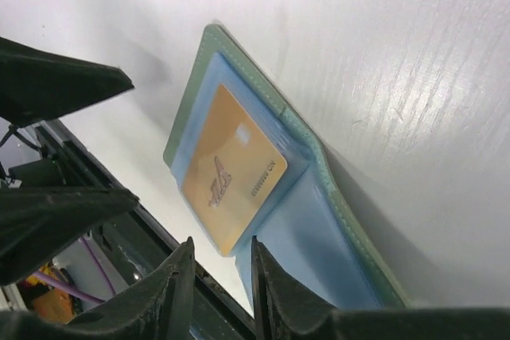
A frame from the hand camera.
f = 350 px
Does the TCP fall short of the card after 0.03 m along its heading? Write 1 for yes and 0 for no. 1
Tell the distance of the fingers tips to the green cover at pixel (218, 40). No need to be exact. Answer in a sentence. The straight-line distance between the gripper tips and the green cover is 0.10 m.
